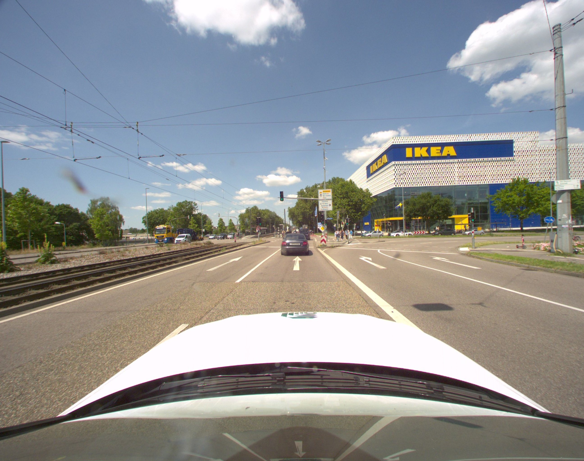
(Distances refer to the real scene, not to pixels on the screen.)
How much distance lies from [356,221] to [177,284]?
63.3m

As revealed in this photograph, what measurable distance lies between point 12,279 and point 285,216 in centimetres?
6550

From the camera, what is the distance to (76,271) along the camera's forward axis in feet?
36.4

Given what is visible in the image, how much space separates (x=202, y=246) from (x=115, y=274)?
18.3 meters

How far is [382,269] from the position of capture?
843 centimetres

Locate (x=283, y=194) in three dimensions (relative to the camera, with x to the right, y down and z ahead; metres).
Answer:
(-1.52, -4.01, 25.36)

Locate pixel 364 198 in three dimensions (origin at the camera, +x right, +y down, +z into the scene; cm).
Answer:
(2016, -895, 6422)

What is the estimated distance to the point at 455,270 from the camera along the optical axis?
324 inches

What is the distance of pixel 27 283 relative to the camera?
753 cm

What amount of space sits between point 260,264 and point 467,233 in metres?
57.8

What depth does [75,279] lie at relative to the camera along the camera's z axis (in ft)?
27.5

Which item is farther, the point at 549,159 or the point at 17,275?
the point at 549,159

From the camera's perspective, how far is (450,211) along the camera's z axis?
176 feet

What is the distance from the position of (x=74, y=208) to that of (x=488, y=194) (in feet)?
377

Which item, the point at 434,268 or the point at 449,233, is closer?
the point at 434,268

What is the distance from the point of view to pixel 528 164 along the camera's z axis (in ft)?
240

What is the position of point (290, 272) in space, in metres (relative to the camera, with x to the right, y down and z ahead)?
(-0.21, 1.56, 8.00)

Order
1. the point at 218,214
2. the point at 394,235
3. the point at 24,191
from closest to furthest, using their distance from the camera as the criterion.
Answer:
the point at 24,191, the point at 394,235, the point at 218,214

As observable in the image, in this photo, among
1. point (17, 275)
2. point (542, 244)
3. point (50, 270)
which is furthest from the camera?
point (542, 244)

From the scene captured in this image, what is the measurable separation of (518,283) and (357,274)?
427 cm

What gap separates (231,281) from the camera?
6.70 meters

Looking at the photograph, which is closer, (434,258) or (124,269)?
(124,269)

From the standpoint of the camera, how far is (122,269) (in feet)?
35.1
